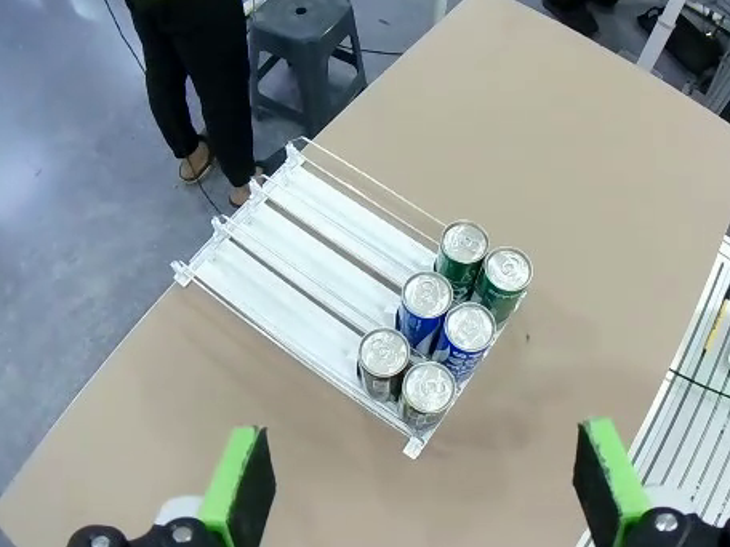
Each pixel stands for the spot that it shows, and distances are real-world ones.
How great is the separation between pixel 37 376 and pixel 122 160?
80.5cm

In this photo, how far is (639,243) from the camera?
761mm

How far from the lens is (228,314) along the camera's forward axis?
2.355 feet

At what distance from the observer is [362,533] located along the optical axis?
60.8cm

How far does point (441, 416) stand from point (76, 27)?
8.167ft

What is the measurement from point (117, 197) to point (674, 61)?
2.337 meters

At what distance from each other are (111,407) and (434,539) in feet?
1.381

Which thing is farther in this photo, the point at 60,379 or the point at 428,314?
the point at 60,379

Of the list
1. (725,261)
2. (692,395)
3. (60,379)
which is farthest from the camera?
(60,379)

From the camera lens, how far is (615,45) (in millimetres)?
2202

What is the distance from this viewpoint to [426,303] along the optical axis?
1.870 ft

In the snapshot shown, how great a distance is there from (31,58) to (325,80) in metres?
1.500

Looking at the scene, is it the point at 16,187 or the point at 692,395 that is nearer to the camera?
the point at 692,395

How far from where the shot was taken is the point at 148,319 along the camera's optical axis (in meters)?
0.714

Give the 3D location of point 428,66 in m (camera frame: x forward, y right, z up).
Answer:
(0.895, 0.099, 0.338)

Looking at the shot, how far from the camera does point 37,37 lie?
7.305 ft

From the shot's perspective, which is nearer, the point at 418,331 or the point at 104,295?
the point at 418,331

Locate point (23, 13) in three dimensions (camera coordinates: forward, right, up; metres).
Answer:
(2.319, -1.744, 1.258)

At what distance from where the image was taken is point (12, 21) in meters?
2.294

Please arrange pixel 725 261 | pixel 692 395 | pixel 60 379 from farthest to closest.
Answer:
1. pixel 60 379
2. pixel 725 261
3. pixel 692 395

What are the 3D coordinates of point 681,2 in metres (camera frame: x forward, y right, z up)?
(1.487, 0.985, 0.863)

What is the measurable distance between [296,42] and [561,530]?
144.4 centimetres

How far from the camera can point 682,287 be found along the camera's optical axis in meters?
0.732
